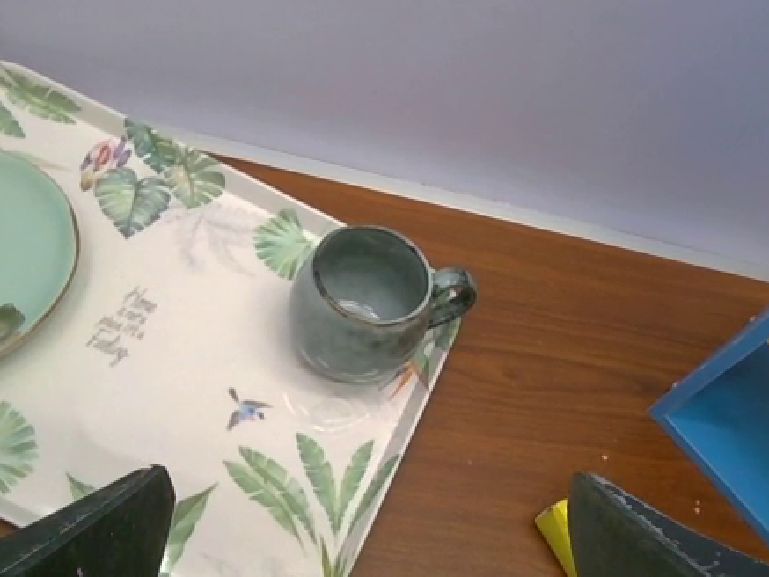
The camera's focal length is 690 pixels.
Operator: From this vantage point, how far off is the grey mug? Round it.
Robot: 49 cm
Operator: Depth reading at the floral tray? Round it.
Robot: 47 cm
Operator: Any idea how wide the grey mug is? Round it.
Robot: 9 cm
